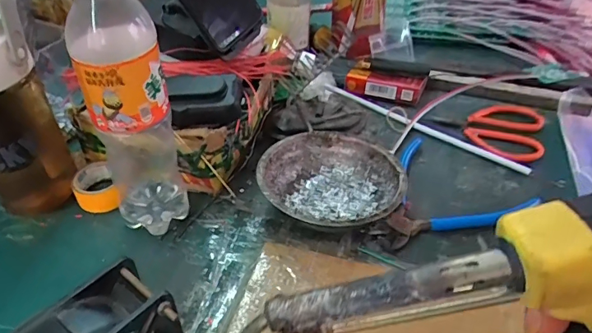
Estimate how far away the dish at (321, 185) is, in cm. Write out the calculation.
Edges: (260, 157), (401, 204)
Actual span across the view ≈ 13.5 cm
Span in pixels = √((401 − 260)² + (204 − 157)²) = 149 px
Focal length ≈ 460 px
Distance = focal length × actual span / span in pixels = 460 × 13.5 / 149 = 41.7 cm
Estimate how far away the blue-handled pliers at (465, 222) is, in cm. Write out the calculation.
Edges: (391, 247), (540, 200)
Actual span across the view ≈ 14.2 cm
Span in pixels = √((540 − 391)² + (247 − 200)²) = 156 px
Distance = focal length × actual span / span in pixels = 460 × 14.2 / 156 = 41.9 cm
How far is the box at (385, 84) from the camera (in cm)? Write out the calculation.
Edges: (344, 81), (423, 91)
Actual span across the view ≈ 9.6 cm
Span in pixels = √((423 − 344)² + (91 − 81)²) = 80 px
Distance = focal length × actual span / span in pixels = 460 × 9.6 / 80 = 55.2 cm
